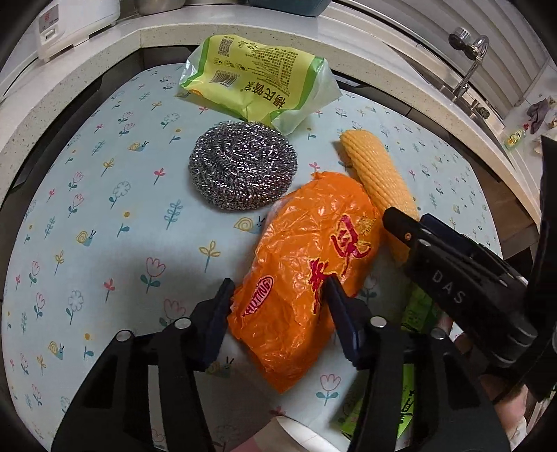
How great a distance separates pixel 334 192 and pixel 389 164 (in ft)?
0.32

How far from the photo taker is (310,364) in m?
0.10

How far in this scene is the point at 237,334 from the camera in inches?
3.78

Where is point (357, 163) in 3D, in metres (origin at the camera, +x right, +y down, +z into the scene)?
(0.071, -0.057, 0.180)

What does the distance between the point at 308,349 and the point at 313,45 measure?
0.35 meters

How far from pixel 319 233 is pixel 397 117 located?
0.31 metres

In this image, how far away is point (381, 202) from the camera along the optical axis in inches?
6.42

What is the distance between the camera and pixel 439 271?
76 millimetres

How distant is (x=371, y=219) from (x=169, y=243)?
13.9cm

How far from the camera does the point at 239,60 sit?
157mm

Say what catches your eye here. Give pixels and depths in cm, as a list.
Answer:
- round steel scourer [244,165]: 13.0 cm
- crinkled orange plastic bag [306,264]: 10.4 cm

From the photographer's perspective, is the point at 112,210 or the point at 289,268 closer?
the point at 289,268

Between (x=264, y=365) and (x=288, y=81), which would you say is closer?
(x=264, y=365)

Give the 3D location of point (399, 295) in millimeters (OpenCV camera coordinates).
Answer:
(96, 55, 147)

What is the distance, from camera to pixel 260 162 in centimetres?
13.4

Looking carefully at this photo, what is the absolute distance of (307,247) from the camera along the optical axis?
108mm

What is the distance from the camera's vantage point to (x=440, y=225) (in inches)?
5.94

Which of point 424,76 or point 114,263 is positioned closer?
point 114,263
